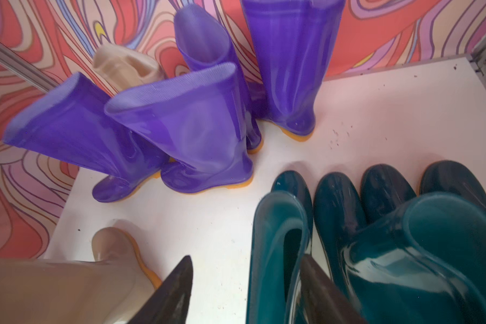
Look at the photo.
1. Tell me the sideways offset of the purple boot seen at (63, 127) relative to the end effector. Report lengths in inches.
Approximately 12.5 in left.
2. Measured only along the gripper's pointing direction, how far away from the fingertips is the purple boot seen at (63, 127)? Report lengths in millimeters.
The purple boot seen at (63, 127) is 235 mm ahead.
